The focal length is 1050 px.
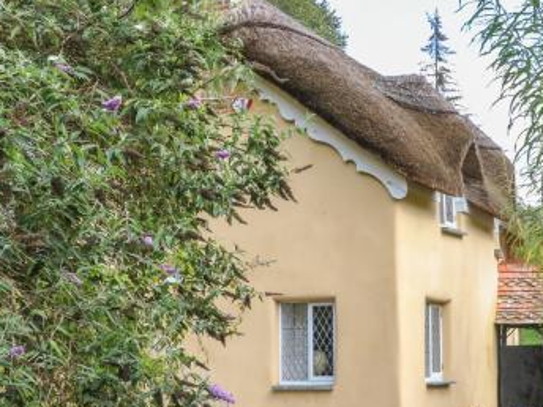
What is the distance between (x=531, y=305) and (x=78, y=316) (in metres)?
15.4

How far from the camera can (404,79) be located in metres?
16.2

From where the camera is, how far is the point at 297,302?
46.3ft

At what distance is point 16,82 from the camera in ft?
14.0

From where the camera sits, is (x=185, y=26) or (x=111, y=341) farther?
(x=185, y=26)

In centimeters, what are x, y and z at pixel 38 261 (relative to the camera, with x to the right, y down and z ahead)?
(-98, 24, 444)

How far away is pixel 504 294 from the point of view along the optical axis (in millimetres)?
19532

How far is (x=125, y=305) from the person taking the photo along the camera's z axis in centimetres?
466

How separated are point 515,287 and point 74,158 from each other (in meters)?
16.2

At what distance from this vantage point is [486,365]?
1817 cm

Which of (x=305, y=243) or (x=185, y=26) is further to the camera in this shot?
(x=305, y=243)

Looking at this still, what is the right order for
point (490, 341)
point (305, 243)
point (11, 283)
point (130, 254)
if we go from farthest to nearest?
point (490, 341) → point (305, 243) → point (130, 254) → point (11, 283)

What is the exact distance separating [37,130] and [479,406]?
46.1 ft

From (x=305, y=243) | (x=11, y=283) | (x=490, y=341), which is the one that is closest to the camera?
(x=11, y=283)

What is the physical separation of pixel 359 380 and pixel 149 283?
8763 millimetres

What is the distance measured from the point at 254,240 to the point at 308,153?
4.60 ft

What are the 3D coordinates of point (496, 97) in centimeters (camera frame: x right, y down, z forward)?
(96, -46, 446)

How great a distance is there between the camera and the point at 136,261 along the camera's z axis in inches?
201

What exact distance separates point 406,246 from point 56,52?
30.2 ft

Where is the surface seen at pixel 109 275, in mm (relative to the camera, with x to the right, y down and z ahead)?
(-730, 323, 4776)

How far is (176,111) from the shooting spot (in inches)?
214

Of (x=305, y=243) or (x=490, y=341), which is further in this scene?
(x=490, y=341)

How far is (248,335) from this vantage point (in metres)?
14.0
